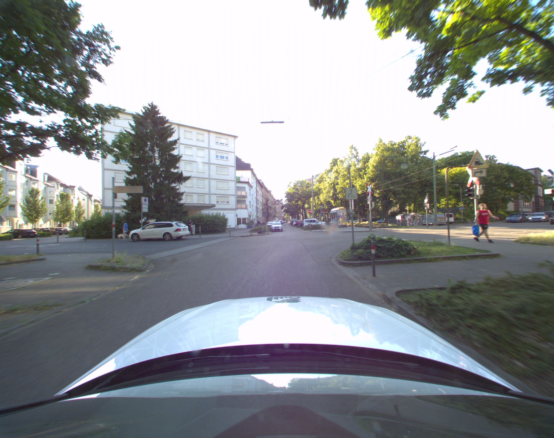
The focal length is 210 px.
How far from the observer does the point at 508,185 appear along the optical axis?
41956 mm

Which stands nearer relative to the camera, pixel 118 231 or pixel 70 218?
pixel 118 231

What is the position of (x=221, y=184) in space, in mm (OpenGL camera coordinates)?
(-11708, 6440, -41141)

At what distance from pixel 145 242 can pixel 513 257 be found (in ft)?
63.4

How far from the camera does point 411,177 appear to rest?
3170 centimetres

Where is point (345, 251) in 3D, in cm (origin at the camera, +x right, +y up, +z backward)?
(236, -124, -763)

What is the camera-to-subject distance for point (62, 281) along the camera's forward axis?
214 inches

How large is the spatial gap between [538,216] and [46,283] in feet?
180

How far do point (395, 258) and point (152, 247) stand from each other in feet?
41.6

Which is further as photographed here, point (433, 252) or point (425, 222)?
point (425, 222)

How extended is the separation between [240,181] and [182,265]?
1615 inches

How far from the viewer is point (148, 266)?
7.57 metres

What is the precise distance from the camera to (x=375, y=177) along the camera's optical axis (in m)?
33.4

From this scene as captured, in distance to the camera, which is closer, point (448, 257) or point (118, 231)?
point (448, 257)

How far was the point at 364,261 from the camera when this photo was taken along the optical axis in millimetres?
6547

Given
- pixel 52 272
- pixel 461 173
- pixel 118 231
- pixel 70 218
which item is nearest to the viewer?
pixel 52 272

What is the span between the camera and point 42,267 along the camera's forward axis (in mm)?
6852

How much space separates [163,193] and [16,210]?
39466mm

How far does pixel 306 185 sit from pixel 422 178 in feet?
80.4

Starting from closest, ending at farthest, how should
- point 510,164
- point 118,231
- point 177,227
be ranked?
point 177,227, point 118,231, point 510,164

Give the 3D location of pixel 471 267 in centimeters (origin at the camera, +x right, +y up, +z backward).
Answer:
(500, -128, -545)

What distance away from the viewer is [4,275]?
601cm

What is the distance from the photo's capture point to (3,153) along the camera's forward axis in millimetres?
8323
